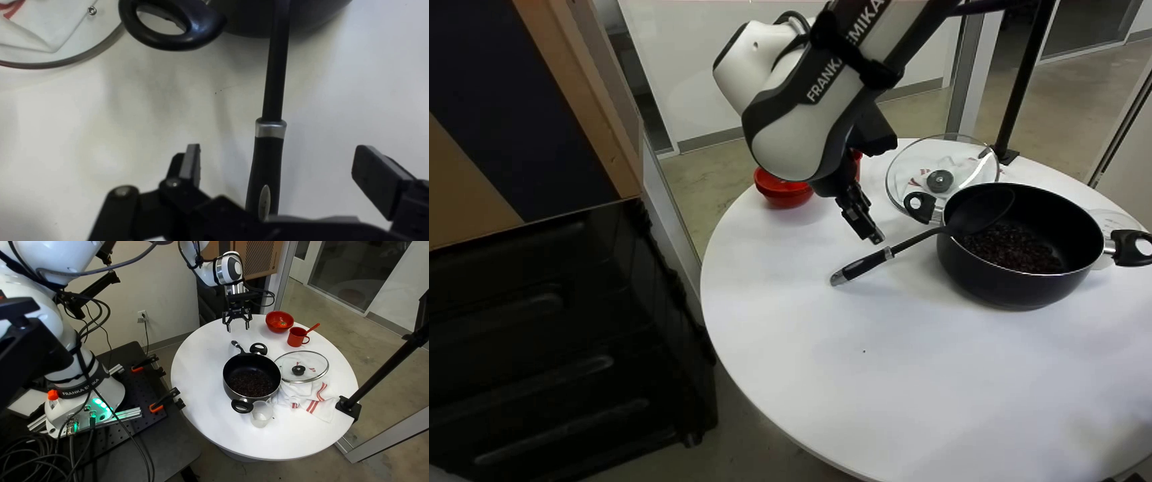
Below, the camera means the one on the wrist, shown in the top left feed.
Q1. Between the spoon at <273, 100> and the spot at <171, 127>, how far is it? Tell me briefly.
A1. Somewhere around 12.6 centimeters.

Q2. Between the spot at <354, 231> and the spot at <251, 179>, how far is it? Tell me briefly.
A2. Somewhere around 15.2 centimeters.

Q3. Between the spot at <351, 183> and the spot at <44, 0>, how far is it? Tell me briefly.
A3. Somewhere around 39.7 centimeters.

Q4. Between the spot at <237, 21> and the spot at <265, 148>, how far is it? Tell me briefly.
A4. Somewhere around 12.7 centimeters.

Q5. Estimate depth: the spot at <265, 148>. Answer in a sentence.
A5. It's about 23.2 centimeters away.

